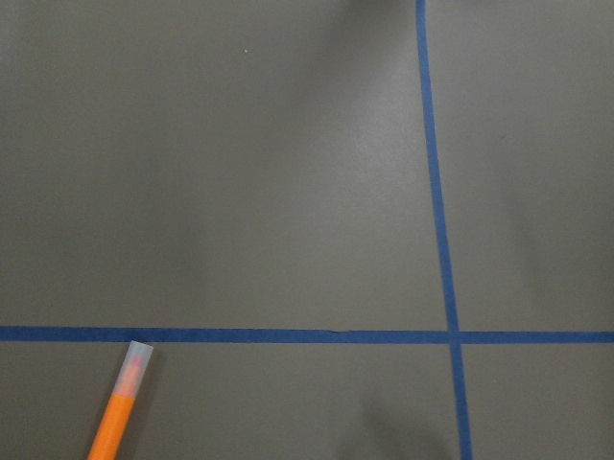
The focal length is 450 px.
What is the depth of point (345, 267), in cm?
34.5
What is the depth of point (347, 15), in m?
0.405
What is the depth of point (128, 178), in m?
0.336
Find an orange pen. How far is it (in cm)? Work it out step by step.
Location: (120, 404)
Edges: (109, 399), (131, 407)
Apparent size = sqrt((131 - 109)^2 + (407 - 399)^2) = 23 px
Real size: about 1.5 cm
Distance from the camera = focal length * real size / apparent size = 450 * 1.5 / 23 = 29.3 cm
